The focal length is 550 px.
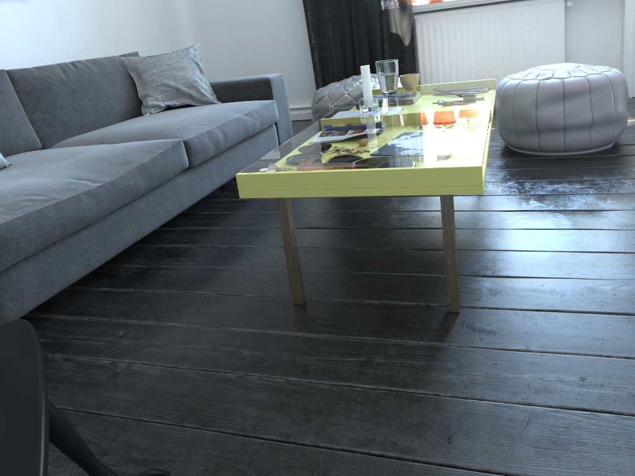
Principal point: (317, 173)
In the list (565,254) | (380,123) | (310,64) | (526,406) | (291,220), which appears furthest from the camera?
(380,123)

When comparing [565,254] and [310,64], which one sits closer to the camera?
[565,254]

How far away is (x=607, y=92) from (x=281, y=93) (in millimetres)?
1680

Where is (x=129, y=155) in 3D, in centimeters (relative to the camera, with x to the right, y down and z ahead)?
(-68, -6, 198)

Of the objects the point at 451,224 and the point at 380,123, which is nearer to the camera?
the point at 451,224

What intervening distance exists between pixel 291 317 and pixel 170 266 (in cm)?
61

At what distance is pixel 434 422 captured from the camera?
102 centimetres

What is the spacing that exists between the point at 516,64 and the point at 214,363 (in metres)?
3.25

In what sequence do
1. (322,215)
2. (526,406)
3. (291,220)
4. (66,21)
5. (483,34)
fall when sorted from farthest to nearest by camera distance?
1. (483,34)
2. (66,21)
3. (322,215)
4. (291,220)
5. (526,406)

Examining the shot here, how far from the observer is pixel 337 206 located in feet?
7.46

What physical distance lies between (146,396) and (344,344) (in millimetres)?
460

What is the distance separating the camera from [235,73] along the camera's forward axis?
4509mm

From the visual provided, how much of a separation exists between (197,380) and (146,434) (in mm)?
173

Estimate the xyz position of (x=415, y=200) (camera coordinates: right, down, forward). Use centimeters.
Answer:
(40, 11, 222)

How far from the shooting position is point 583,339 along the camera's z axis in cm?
120

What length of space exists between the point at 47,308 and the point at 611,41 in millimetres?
3688

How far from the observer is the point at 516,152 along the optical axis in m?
2.70

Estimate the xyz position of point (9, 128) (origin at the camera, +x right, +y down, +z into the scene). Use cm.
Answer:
(-129, -19, 228)

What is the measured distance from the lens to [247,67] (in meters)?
4.46

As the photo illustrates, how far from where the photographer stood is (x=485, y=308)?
4.52ft

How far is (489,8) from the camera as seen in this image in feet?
12.4

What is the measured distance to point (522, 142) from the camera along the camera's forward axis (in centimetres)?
265

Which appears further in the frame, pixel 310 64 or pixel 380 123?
pixel 380 123
